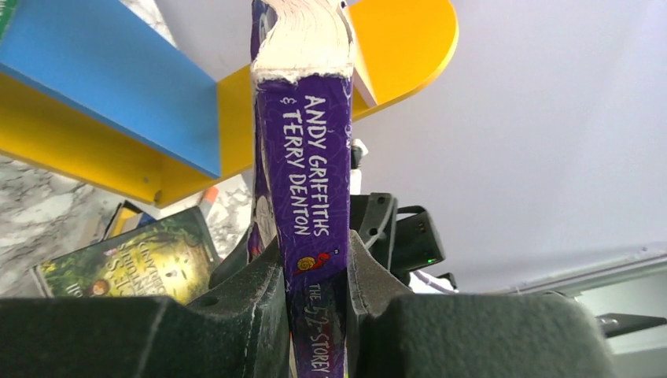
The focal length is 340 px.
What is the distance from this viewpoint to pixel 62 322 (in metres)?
0.032

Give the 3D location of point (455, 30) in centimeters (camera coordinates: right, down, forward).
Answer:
(15.4, -21.0, 43.6)

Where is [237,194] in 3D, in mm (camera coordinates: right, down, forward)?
(-236, 2, 806)

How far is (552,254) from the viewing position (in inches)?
29.91

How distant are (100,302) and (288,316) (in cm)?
8.2

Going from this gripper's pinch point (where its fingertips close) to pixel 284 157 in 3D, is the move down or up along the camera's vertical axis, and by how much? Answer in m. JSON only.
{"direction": "up", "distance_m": 0.027}

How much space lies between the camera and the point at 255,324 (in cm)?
6.9

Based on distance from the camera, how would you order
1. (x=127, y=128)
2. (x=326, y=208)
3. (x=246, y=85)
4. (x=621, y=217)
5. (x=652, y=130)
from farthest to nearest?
1. (x=621, y=217)
2. (x=652, y=130)
3. (x=246, y=85)
4. (x=127, y=128)
5. (x=326, y=208)

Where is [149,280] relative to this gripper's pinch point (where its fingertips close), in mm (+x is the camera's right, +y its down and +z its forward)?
(-219, 86, 257)

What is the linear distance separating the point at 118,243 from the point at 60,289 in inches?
2.86

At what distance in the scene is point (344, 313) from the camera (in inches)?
4.25

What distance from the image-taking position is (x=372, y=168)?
79.3 centimetres

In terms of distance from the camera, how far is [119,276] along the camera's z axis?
375mm

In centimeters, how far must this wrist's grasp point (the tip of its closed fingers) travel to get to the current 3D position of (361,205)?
16.3

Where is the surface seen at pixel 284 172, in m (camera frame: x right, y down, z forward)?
(-0.013, -0.005, 0.082)

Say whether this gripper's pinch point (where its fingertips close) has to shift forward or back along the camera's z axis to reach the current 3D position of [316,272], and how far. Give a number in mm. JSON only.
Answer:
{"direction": "back", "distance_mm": 50}

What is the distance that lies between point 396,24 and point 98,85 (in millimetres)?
383

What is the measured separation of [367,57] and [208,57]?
1.622ft

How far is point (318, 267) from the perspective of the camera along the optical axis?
0.323ft

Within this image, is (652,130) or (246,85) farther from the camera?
(652,130)

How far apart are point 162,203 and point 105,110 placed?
0.742 ft

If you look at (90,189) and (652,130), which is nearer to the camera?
(90,189)

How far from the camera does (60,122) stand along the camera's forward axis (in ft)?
1.510

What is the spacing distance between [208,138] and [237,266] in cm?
32.2

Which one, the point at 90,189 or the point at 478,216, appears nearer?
the point at 90,189

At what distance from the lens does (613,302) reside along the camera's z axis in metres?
0.730

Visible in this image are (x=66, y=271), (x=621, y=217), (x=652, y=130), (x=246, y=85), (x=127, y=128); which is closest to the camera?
(x=66, y=271)
